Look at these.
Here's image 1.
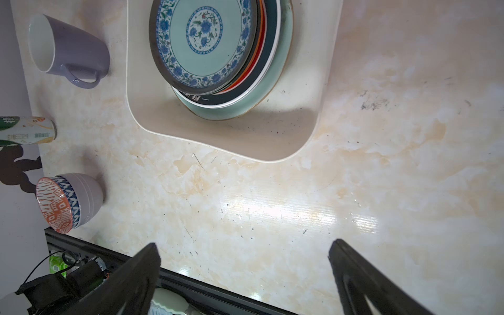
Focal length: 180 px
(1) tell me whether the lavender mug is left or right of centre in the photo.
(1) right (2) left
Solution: (2) left
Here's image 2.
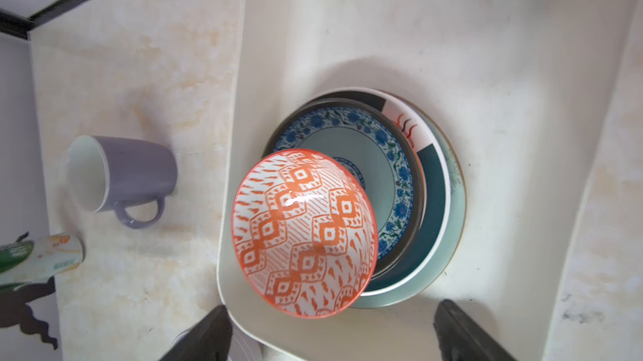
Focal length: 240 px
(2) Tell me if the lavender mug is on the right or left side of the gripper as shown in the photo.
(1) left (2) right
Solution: (1) left
